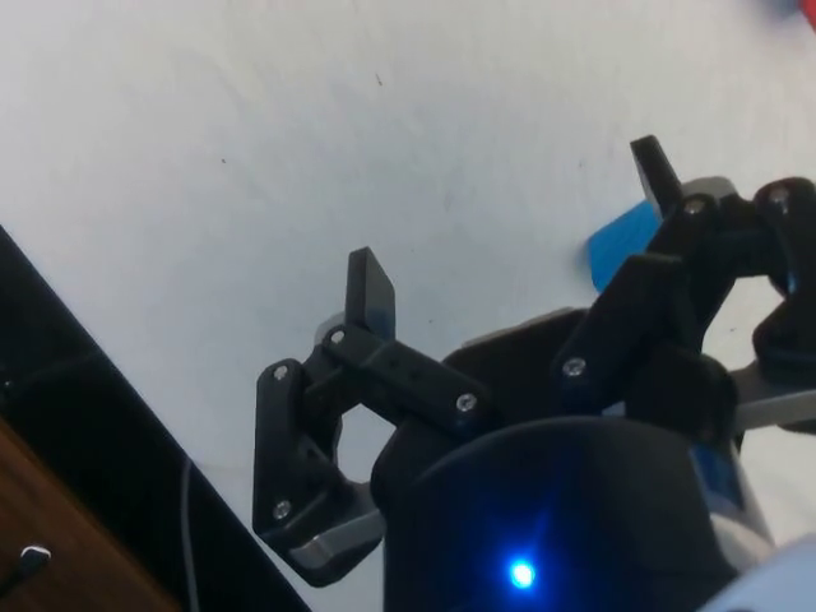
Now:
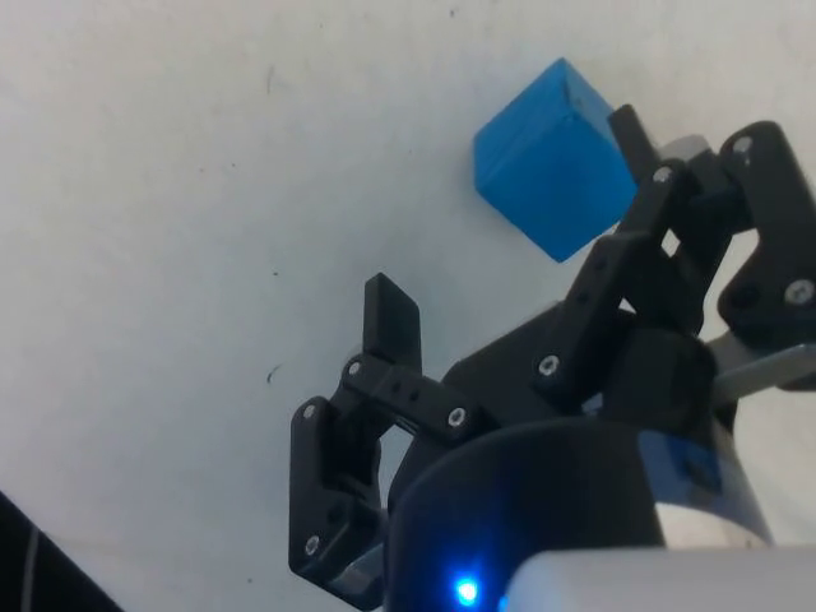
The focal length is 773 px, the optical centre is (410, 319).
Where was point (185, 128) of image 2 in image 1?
[384, 226]
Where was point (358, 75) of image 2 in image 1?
[510, 199]
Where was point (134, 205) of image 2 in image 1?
[338, 274]
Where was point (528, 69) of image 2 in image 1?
[630, 200]
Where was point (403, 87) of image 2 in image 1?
[541, 207]
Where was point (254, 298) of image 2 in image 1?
[412, 337]
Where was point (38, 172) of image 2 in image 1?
[275, 250]
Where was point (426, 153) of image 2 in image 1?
[552, 248]
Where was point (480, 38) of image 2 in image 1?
[598, 180]
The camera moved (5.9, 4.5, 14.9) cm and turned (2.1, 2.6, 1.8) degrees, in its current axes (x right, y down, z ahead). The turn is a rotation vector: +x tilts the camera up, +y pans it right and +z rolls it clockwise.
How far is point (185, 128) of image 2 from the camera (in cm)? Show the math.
In image 1: (384, 226)
Lens distortion: small
Without the rotation = (384, 226) rotated by (-2.1, -2.6, -1.8) degrees = (347, 256)
Shift in x = 347 - 185 = 162 px
Pixels from centre = 347 - 410 = -63 px
Depth = (focal length × move right - pixels from centre × move ahead) / shift = (773 × 5.9 - (-63) × 14.9) / 162 = (4560.7 - (-938.7)) / 162 = 5499.4 / 162 = 33.9 cm
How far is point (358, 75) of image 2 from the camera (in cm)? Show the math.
In image 1: (510, 199)
Lens distortion: small
Without the rotation = (510, 199) rotated by (-2.1, -2.6, -1.8) degrees = (471, 226)
Shift in y = 226 - 75 = 151 px
Pixels from centre = 226 - 319 = -93 px
Depth = (focal length × move down - pixels from centre × move ahead) / shift = (773 × 4.5 - (-93) × 14.9) / 151 = (3478.5 - (-1385.7)) / 151 = 4864.2 / 151 = 32.2 cm
